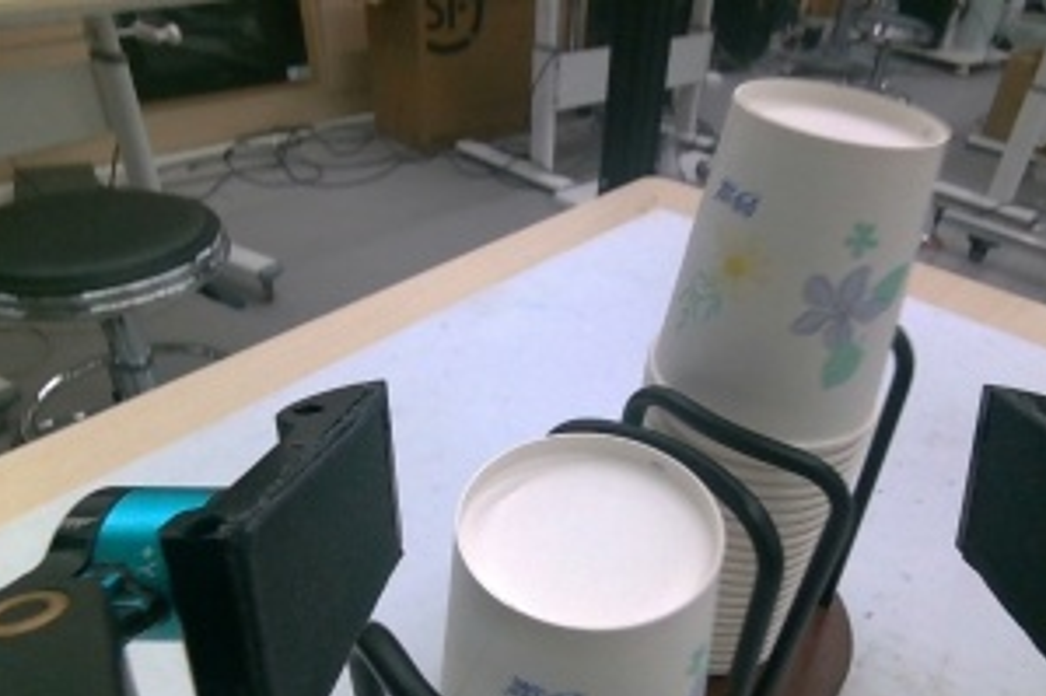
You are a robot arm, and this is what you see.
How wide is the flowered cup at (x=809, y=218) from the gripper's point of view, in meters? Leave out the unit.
0.056
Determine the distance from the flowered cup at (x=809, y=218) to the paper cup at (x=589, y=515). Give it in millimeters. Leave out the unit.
86
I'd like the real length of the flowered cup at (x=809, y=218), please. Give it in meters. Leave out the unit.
0.090
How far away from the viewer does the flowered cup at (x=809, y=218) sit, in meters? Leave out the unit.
0.178
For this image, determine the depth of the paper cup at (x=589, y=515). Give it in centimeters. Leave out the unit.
16.3
